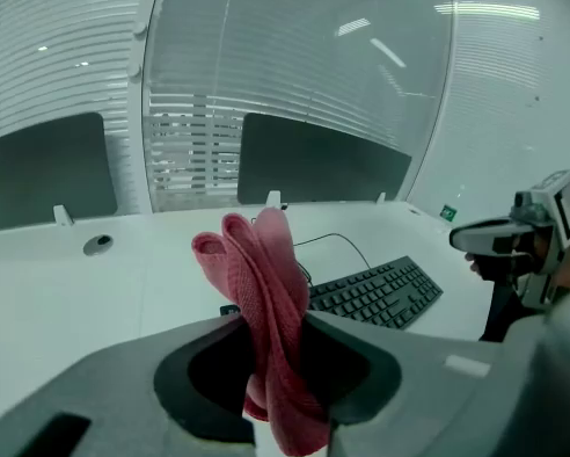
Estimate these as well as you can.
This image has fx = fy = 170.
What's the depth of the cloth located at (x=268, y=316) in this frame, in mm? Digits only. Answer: 82
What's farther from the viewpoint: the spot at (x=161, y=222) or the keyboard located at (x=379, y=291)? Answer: spot at (x=161, y=222)
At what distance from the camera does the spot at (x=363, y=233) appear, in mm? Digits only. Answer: 488
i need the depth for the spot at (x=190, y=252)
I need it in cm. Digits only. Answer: 30.6
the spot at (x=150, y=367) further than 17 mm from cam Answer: yes
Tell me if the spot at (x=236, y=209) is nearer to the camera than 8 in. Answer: no
